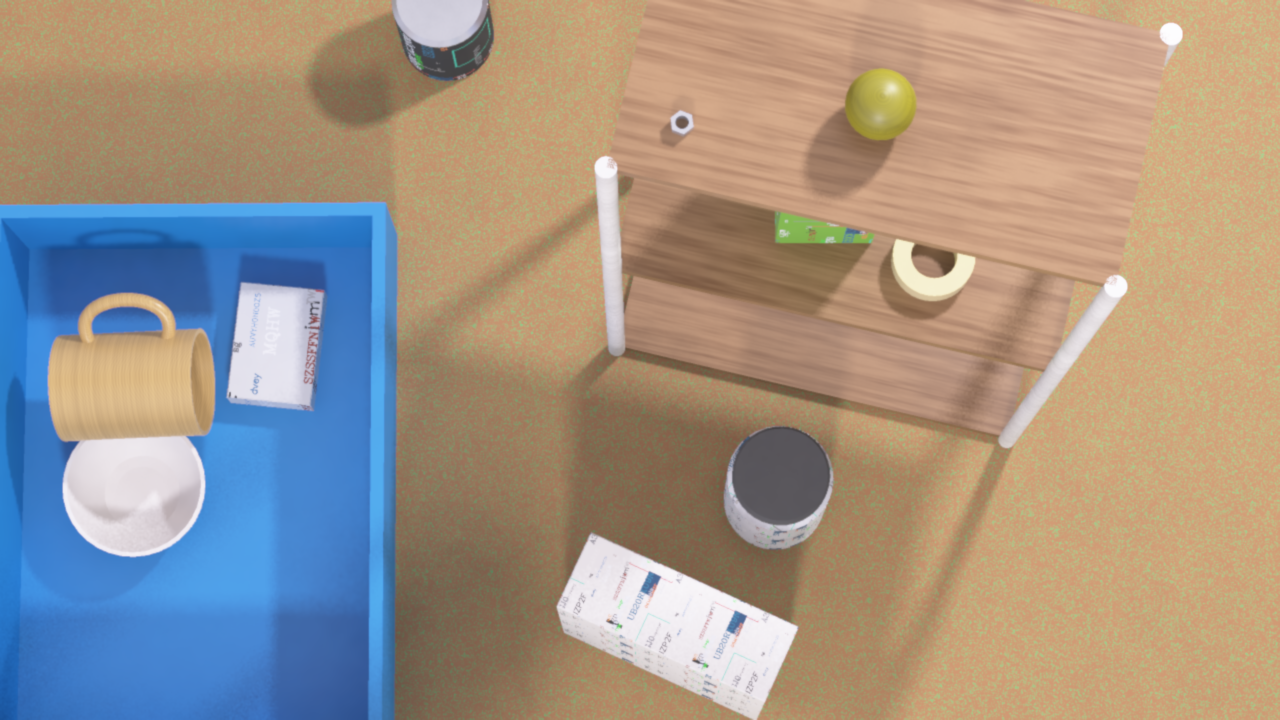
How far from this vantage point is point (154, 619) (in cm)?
257.2

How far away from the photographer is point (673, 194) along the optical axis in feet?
7.575

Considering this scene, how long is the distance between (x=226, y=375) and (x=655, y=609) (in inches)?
17.40

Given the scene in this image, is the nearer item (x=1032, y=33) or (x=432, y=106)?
(x=1032, y=33)

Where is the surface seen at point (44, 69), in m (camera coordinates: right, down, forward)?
(-0.475, -0.232, 2.651)

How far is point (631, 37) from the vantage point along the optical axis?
2.654 metres

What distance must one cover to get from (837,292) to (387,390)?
399 mm

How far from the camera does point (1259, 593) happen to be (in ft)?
8.451

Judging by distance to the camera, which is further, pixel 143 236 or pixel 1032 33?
pixel 143 236

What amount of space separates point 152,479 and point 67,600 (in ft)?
0.373

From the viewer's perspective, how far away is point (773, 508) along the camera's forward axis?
2.442 metres

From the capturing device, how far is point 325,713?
8.398ft

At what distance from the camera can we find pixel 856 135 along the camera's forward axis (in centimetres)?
200.3

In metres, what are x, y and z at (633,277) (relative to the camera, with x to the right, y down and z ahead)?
(-0.005, -0.065, 2.609)

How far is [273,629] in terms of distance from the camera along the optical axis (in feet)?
8.434

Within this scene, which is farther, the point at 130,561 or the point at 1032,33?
the point at 130,561

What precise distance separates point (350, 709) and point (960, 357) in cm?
54.7

